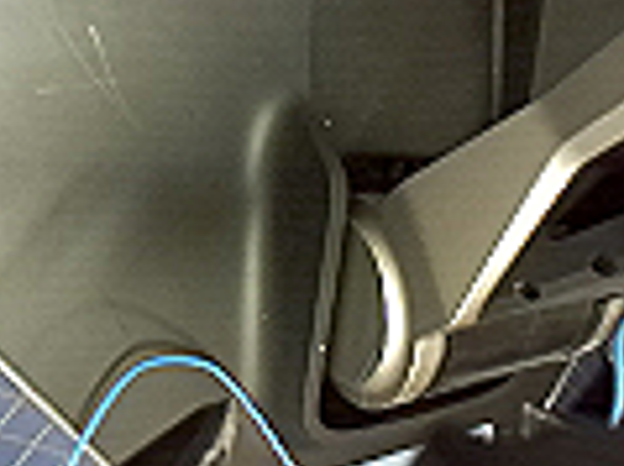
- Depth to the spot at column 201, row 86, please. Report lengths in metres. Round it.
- 0.25 metres
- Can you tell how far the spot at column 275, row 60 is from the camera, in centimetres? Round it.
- 26 centimetres
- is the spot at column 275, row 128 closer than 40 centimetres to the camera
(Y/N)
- Y
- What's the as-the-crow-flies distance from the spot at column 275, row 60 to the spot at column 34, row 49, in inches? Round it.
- 5 inches
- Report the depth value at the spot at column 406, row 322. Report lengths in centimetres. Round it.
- 23 centimetres
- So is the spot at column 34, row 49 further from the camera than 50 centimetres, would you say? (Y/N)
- N
